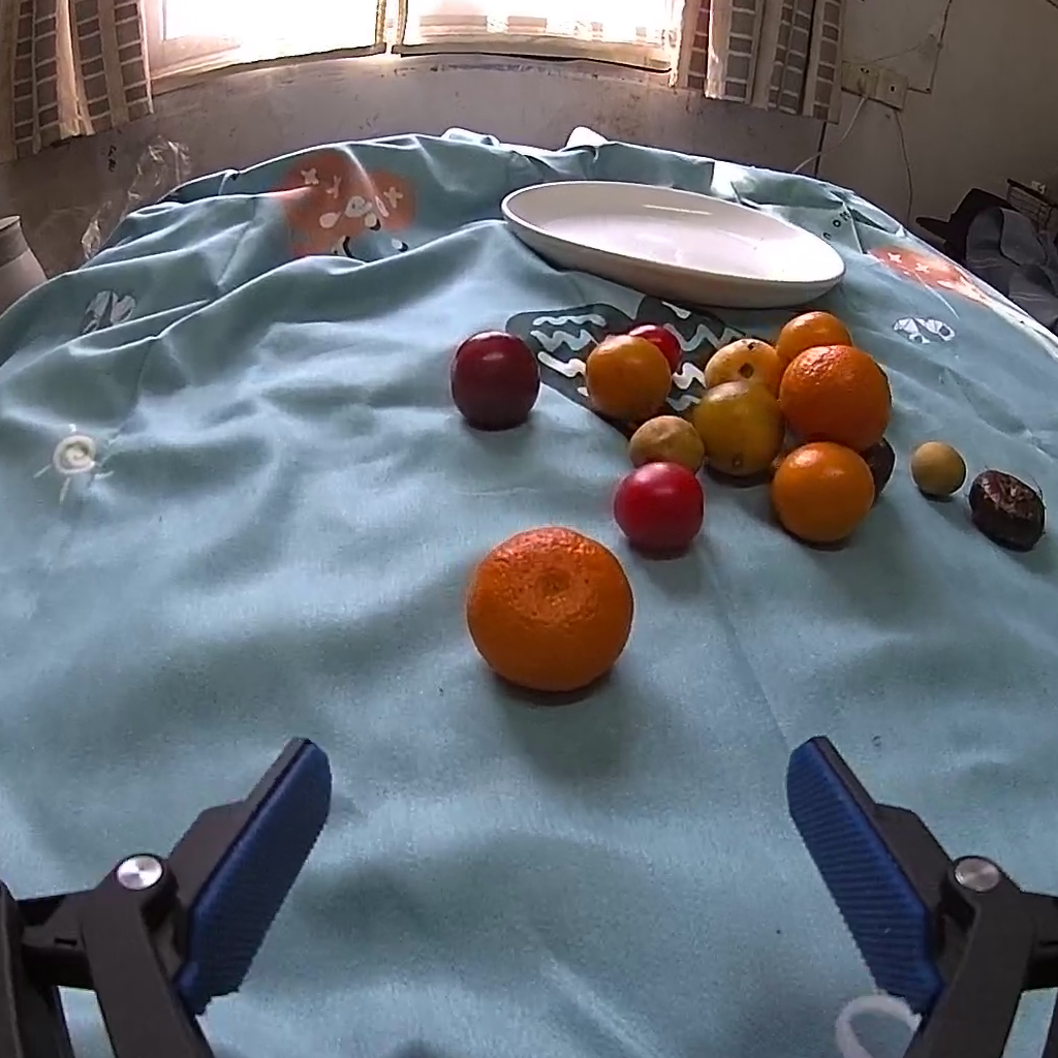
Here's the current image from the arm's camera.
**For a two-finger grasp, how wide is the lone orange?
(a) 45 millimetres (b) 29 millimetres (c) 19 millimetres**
(a) 45 millimetres

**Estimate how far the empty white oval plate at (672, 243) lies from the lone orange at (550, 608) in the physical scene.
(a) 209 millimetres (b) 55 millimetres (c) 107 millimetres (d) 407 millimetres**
(d) 407 millimetres

